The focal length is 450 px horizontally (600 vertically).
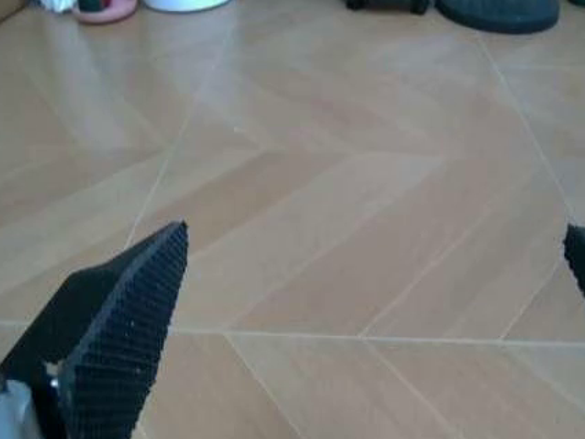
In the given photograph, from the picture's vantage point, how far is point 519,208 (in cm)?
80.8

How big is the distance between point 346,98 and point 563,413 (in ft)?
2.455

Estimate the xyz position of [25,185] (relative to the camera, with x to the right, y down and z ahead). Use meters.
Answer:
(-0.533, -0.052, 0.935)

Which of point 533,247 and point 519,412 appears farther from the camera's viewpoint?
point 533,247

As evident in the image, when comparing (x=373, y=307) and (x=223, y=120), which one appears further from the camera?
(x=223, y=120)

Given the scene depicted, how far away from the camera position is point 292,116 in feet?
3.517

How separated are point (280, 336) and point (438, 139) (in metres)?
0.540

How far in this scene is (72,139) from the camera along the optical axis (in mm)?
1048

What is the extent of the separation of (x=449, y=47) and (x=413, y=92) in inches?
11.37

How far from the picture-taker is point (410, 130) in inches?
39.74

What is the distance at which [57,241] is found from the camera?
81.5 centimetres

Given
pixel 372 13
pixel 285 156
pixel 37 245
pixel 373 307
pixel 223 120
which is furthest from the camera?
pixel 372 13

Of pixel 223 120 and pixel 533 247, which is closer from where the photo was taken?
pixel 533 247

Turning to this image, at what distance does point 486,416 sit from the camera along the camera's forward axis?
548 millimetres

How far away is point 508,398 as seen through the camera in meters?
0.562

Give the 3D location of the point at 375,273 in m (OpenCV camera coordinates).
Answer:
(0.136, 0.066, 0.723)

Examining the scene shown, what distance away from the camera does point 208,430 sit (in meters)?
0.565

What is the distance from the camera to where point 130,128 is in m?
1.070

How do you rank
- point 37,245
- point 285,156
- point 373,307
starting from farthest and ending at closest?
point 285,156 > point 37,245 > point 373,307

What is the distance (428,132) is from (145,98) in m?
0.709

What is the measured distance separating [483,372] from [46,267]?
2.310 feet

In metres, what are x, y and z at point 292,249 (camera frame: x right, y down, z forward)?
(0.002, 0.039, 0.770)

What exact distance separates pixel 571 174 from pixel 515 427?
518 mm
